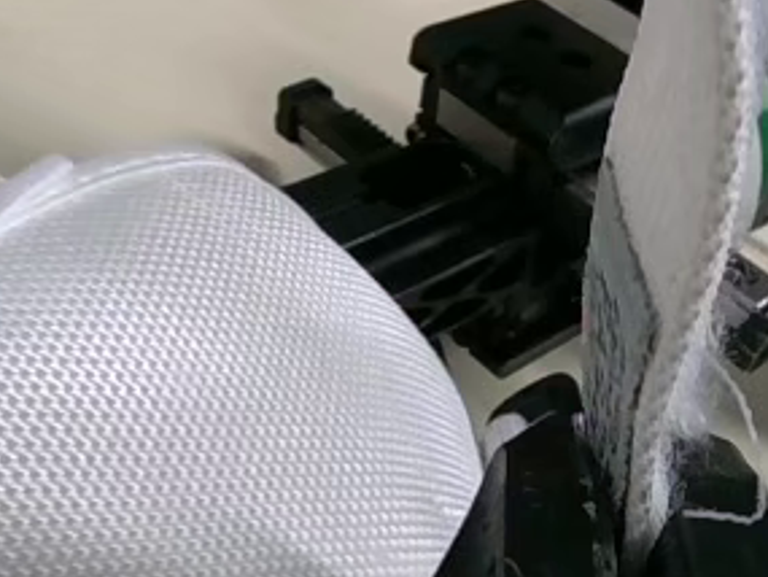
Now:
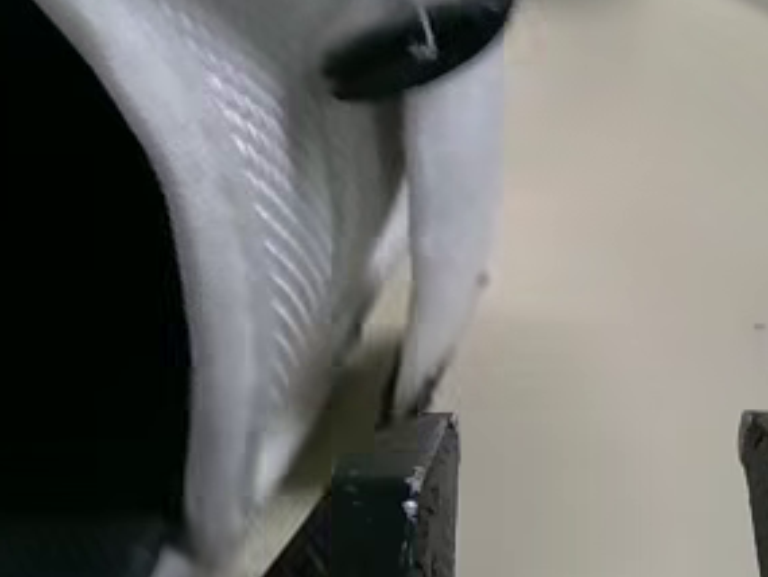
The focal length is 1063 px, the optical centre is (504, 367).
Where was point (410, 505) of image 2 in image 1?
on the gripper
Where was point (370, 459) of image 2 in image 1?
on the gripper
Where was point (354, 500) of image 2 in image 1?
on the gripper
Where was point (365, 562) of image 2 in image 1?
on the gripper
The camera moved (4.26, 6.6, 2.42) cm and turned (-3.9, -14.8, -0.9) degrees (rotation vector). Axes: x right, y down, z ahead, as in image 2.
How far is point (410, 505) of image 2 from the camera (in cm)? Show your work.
In image 1: it moves with the camera, so can't triangulate
Depth by eye ≈ 7.6 cm
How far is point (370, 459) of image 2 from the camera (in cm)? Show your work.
In image 1: it moves with the camera, so can't triangulate
Depth by eye ≈ 8.5 cm
